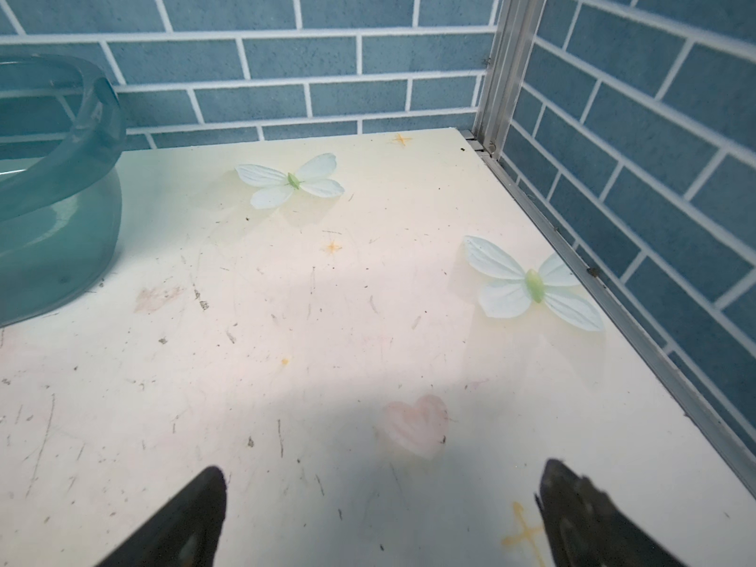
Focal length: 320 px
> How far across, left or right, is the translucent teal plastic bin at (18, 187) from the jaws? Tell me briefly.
I'd say 17.8 cm left.
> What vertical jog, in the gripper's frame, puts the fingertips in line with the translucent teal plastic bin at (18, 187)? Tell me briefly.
Go 6.1 cm up.
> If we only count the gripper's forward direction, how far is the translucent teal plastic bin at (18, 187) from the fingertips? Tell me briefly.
9.9 cm along the approach axis.
